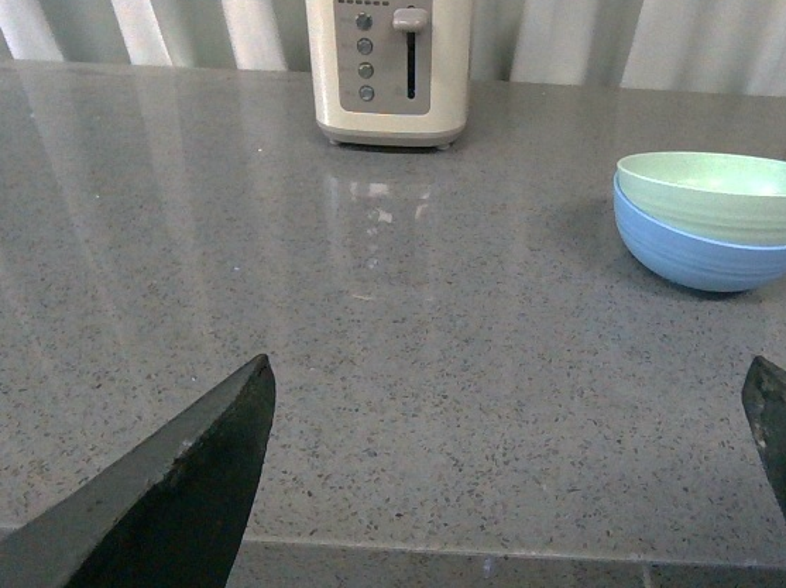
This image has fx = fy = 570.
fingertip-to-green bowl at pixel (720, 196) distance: 25.9 cm.
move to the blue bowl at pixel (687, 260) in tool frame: 13.5 cm to the right, 10.2 cm down, 21.7 cm forward.
